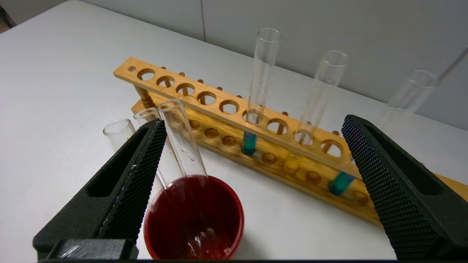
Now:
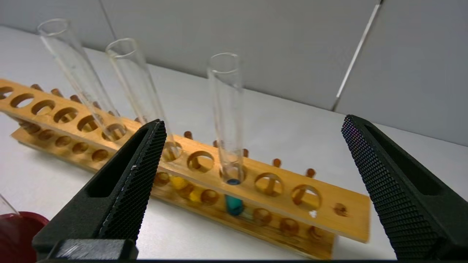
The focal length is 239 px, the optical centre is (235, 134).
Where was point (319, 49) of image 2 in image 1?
[416, 54]
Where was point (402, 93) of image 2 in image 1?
out of view
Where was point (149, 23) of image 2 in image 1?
[245, 14]
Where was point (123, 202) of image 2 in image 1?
on the gripper
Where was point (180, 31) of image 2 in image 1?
[275, 24]
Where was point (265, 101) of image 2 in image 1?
[346, 96]
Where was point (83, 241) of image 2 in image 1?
on the gripper
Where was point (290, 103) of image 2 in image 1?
[369, 100]
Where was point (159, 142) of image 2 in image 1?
on the gripper
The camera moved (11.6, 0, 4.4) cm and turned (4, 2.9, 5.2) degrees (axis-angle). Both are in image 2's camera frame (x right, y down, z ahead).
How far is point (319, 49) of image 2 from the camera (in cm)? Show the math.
Same point in image 1: (416, 54)
Lens distortion: small
Corrected for the turn = (416, 54) rotated by (-4, -2.9, -5.2) degrees = (387, 60)
Shift in x = 387 - 319 = 68 px
Pixels from centre = 387 - 235 = 152 px
Depth = (focal length * move right - pixels from centre * move ahead) / shift = (239 * 11.6 - 152 * 4.4) / 68 = (2772.4 - 668.8) / 68 = 2103.6 / 68 = 30.9 cm
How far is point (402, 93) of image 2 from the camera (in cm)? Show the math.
Same point in image 1: out of view, so can't triangulate
Depth by eye ~ 30.0 cm
